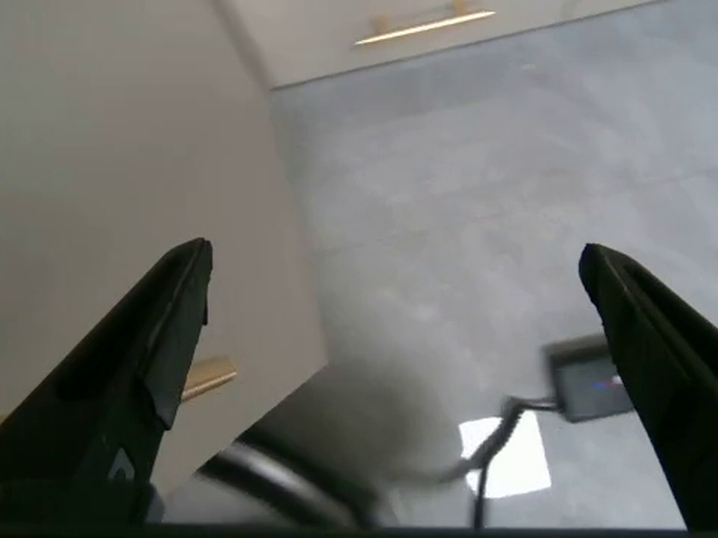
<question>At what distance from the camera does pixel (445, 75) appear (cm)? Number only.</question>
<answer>79.7</answer>
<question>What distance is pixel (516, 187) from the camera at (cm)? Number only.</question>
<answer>77.8</answer>
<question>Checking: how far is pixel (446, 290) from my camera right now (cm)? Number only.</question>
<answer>76.7</answer>
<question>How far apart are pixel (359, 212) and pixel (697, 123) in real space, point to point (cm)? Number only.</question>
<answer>55.9</answer>
